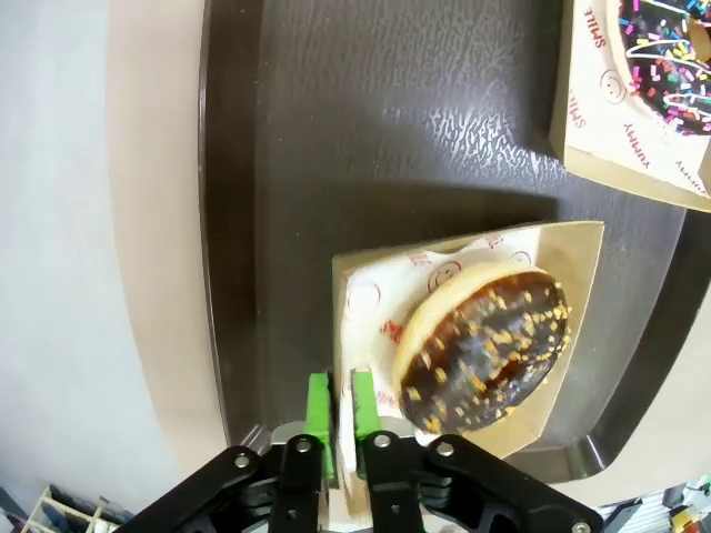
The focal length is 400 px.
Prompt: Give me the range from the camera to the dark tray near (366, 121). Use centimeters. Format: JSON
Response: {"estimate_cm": 17.4}

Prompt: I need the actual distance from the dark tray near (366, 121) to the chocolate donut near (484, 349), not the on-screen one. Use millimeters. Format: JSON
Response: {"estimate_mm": 111}

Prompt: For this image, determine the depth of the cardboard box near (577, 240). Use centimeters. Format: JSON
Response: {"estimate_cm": 17.0}

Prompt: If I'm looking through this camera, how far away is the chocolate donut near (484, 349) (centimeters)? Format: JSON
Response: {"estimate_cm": 14.8}

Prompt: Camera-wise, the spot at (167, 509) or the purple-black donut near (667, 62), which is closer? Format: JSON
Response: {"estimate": "spot at (167, 509)"}

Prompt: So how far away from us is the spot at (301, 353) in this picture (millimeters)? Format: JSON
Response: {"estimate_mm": 230}

